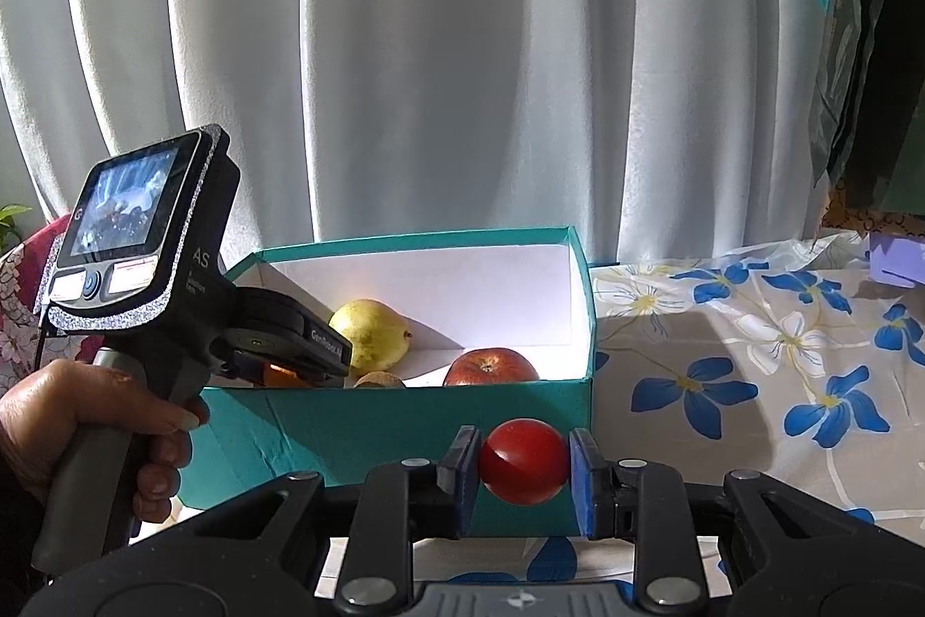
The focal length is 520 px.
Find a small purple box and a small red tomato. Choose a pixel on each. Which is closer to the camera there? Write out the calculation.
Small purple box: at (905, 260), depth ≈ 36.5 cm
Small red tomato: at (523, 461), depth ≈ 12.8 cm
Comparison: 12.8 < 36.5
Closer to the camera: small red tomato
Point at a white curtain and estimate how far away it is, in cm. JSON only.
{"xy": [444, 45], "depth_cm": 46.3}
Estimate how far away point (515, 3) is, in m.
0.45
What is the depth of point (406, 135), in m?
0.50
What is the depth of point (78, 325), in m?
0.14
